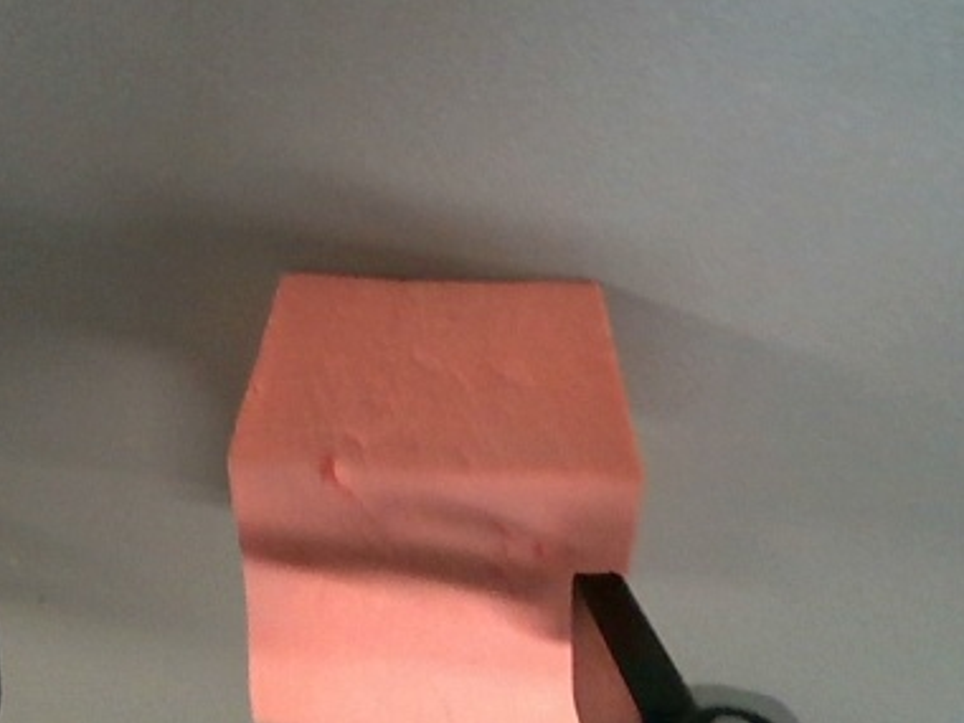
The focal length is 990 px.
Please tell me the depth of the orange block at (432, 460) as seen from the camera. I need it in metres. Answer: 0.150 m.
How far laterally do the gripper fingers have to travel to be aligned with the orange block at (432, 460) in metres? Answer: Right 0.023 m.
